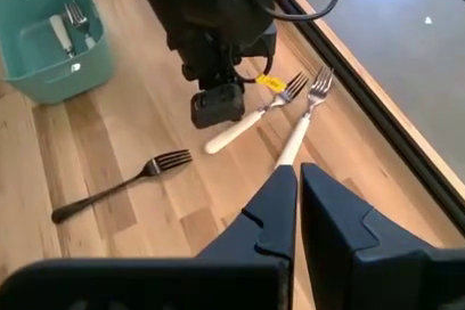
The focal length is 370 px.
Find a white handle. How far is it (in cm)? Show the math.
Pixel: (214, 145)
Opposite edges: (206, 151), (261, 110)
Size in pixels = sqrt((261 - 206)^2 + (151 - 110)^2) = 69 px
Physical size: about 9.2 cm
Depth = focal length * physical size / size in pixels = 370 * 9.2 / 69 = 49.3 cm
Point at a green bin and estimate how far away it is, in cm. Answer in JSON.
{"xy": [52, 76], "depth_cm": 47.3}
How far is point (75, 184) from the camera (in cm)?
45.7
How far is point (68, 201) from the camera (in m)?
0.445
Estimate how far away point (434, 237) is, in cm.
40.9
